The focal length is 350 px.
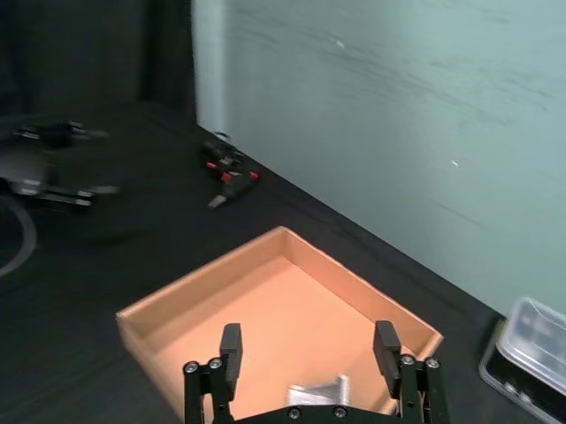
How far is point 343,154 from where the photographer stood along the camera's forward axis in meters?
0.829

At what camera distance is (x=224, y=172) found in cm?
53.1

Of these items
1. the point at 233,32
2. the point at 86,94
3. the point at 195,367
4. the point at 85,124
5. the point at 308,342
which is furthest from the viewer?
the point at 233,32

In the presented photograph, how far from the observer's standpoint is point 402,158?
72.1cm

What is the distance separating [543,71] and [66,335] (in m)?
0.689

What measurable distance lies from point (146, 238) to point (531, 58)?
23.85 inches

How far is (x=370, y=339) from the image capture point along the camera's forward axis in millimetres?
346

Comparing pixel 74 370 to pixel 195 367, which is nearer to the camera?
pixel 195 367

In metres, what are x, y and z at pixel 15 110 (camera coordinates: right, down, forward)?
(-0.550, -0.210, 0.711)

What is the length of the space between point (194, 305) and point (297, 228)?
0.187 meters

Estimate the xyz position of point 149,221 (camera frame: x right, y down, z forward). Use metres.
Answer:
(-0.172, 0.011, 0.449)

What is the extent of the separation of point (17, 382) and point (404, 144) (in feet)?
2.256

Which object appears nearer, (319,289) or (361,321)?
(361,321)

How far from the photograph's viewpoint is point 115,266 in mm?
379

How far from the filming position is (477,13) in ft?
1.797

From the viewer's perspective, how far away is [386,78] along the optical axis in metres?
0.690

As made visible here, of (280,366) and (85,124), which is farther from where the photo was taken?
(85,124)

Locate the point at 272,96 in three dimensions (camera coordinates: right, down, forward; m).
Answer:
(-0.025, -0.315, 0.943)

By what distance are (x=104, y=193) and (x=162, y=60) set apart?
0.665 m

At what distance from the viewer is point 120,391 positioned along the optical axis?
274 mm

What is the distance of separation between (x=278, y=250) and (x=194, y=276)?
121mm

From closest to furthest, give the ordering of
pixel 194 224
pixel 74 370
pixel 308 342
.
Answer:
pixel 74 370, pixel 308 342, pixel 194 224

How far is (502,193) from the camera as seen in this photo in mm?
602
